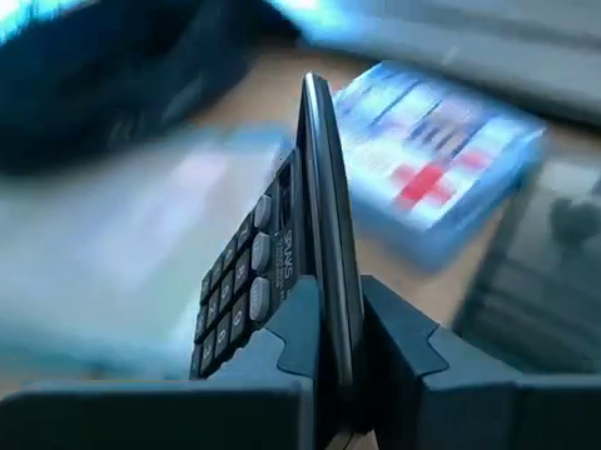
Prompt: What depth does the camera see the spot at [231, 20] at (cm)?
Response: Approximately 42.6 cm.

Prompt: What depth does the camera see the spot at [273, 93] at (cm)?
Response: Approximately 44.6 cm.

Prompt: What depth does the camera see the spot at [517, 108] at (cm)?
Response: Approximately 35.7 cm.

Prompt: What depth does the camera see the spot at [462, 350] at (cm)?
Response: Approximately 6.6 cm.

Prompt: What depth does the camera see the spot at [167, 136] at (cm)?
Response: Approximately 43.3 cm.

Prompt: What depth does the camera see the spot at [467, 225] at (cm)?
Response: Approximately 28.5 cm.

